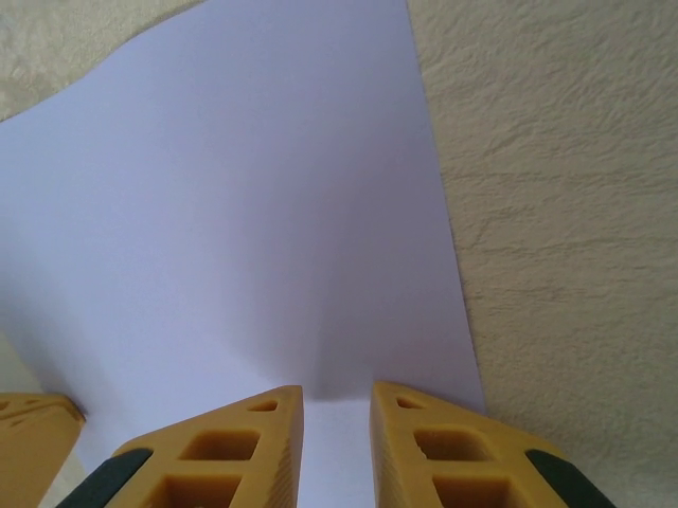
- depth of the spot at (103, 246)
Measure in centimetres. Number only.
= 12.1
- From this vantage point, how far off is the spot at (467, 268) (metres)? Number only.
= 0.072
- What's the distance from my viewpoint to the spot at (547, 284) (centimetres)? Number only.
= 6.7
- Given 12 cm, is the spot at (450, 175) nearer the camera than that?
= Yes
